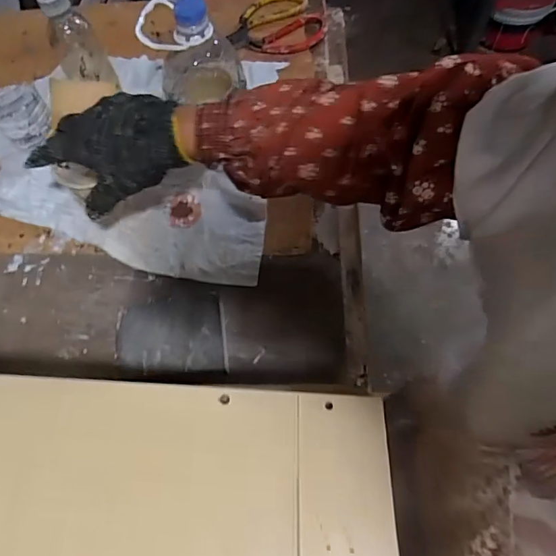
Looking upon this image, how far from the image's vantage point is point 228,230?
49.9 cm

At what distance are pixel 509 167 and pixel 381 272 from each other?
114.7 cm

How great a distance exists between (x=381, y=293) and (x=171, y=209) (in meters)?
0.89

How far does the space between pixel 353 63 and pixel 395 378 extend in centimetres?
110.3

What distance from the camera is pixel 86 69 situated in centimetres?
49.4

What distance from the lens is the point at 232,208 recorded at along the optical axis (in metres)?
0.51

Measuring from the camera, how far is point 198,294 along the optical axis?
46.5 cm

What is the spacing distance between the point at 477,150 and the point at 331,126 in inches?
4.29

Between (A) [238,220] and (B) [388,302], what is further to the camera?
(B) [388,302]

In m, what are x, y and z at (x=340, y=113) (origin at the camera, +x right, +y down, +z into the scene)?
(0.046, -0.124, 0.348)

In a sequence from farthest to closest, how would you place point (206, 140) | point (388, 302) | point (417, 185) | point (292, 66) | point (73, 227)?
1. point (388, 302)
2. point (292, 66)
3. point (73, 227)
4. point (206, 140)
5. point (417, 185)

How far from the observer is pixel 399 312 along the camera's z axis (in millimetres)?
1315

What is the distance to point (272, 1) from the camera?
639mm

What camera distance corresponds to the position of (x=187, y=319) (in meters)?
0.44

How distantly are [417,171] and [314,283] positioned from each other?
18.3cm

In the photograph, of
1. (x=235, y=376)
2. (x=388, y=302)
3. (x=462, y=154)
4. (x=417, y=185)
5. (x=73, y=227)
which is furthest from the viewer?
(x=388, y=302)

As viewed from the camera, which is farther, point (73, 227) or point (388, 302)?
point (388, 302)

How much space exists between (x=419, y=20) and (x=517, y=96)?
5.167 feet

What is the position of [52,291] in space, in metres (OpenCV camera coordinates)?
(-0.238, 0.014, 0.472)

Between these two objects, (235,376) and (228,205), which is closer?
(235,376)

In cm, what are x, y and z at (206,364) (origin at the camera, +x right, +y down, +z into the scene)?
(-6.4, 7.4, 42.1)

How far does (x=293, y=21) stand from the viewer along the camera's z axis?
62.3 cm

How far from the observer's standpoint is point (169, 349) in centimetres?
42.3
